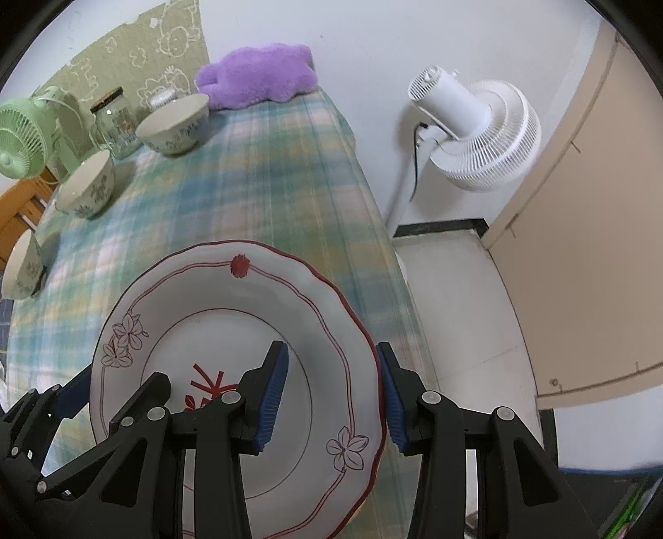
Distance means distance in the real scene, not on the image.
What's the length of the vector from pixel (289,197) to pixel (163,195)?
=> Approximately 18.0 cm.
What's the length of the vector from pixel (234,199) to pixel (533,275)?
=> Approximately 109.9 cm.
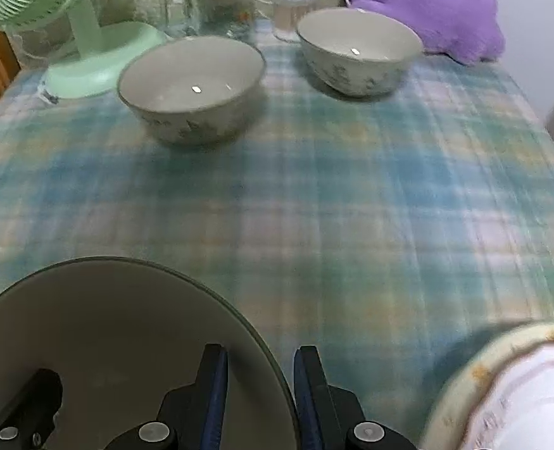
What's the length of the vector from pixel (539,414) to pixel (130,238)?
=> Approximately 31.1 cm.
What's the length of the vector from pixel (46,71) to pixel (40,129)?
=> Approximately 11.4 cm.
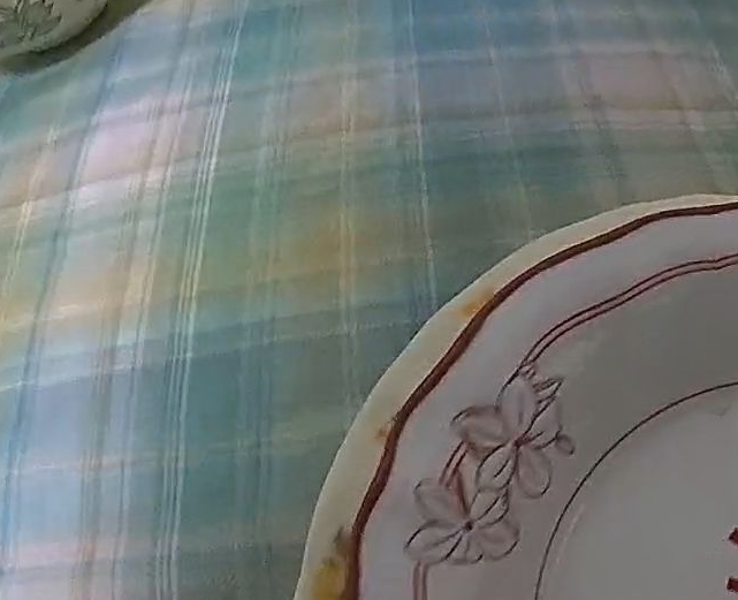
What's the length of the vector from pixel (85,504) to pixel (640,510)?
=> Approximately 14.6 cm.
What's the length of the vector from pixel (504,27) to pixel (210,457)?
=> Approximately 19.6 cm.
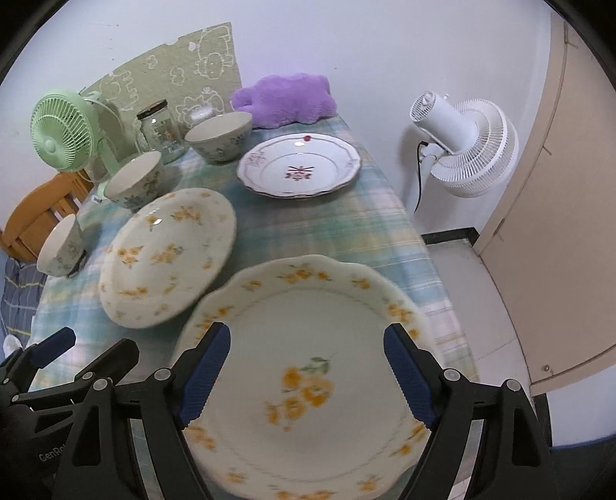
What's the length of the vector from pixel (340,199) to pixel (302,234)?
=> Approximately 7.6 cm.
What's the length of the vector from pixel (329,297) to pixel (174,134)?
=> Approximately 45.7 cm.
